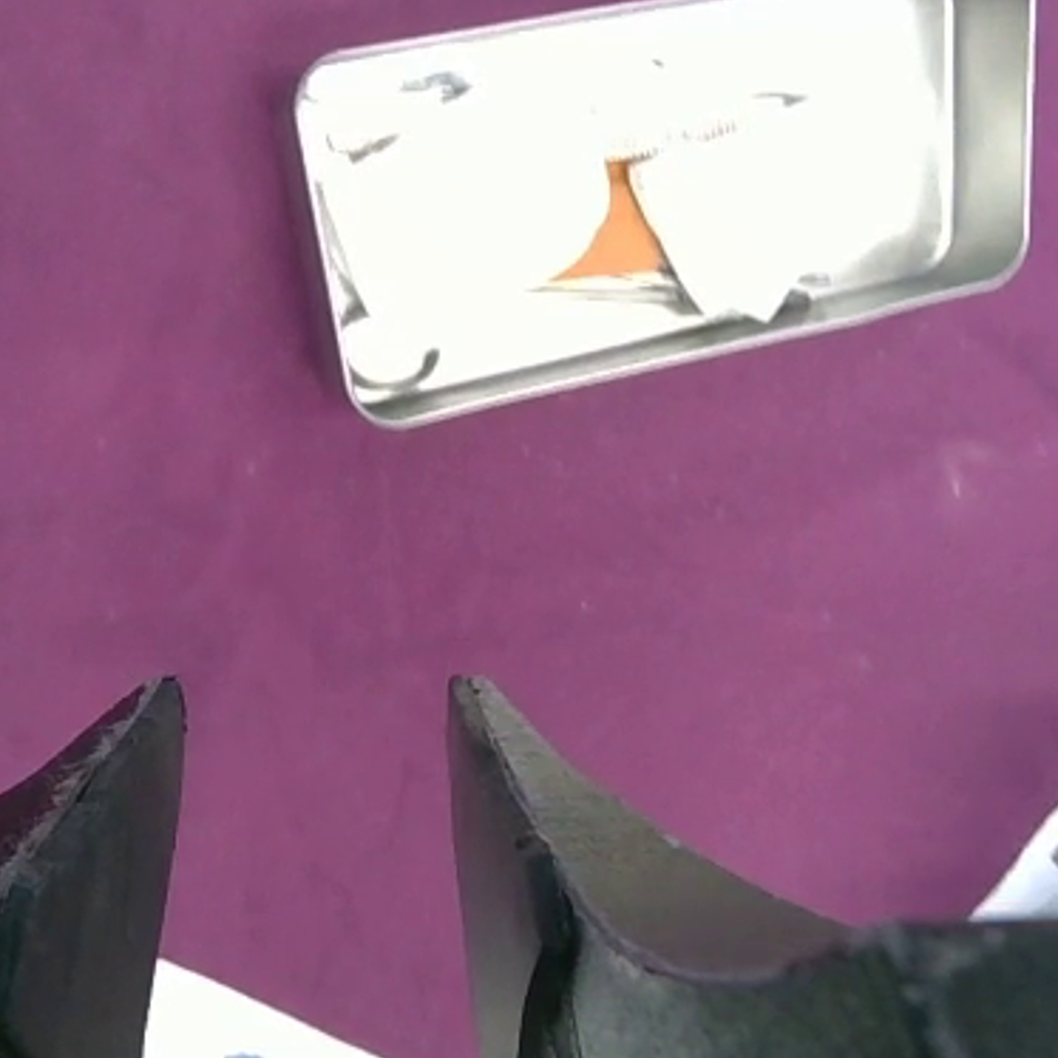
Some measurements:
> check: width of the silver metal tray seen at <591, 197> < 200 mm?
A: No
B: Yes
B
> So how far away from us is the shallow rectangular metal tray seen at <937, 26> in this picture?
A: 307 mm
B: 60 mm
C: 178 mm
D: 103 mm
A
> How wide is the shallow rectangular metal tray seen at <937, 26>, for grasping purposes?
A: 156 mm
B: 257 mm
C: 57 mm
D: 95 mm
D
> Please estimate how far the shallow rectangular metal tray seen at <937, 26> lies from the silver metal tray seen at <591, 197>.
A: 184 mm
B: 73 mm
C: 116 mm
C
